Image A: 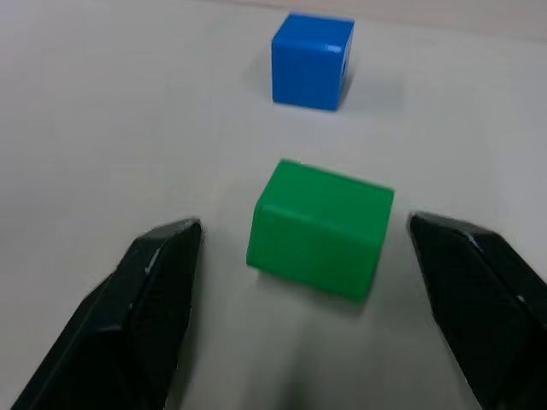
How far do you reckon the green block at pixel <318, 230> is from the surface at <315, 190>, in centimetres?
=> 1.2 centimetres
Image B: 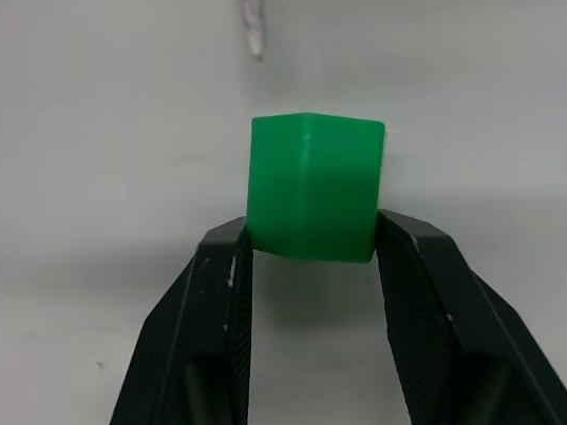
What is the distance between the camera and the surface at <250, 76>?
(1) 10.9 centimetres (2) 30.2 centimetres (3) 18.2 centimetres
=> (1) 10.9 centimetres
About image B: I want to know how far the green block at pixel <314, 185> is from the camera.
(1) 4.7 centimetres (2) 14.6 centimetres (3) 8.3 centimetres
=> (3) 8.3 centimetres
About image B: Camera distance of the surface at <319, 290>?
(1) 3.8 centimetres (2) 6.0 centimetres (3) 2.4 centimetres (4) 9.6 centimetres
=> (4) 9.6 centimetres
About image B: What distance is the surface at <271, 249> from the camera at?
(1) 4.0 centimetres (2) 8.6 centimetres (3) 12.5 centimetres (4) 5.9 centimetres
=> (2) 8.6 centimetres
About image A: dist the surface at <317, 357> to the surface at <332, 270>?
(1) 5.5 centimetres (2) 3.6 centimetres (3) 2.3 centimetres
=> (3) 2.3 centimetres
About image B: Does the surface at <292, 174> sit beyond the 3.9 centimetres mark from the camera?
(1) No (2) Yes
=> (2) Yes
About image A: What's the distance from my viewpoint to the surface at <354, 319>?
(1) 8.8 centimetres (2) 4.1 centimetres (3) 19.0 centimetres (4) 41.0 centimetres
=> (1) 8.8 centimetres
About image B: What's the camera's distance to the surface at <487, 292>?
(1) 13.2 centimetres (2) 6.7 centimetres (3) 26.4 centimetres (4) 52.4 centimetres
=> (2) 6.7 centimetres
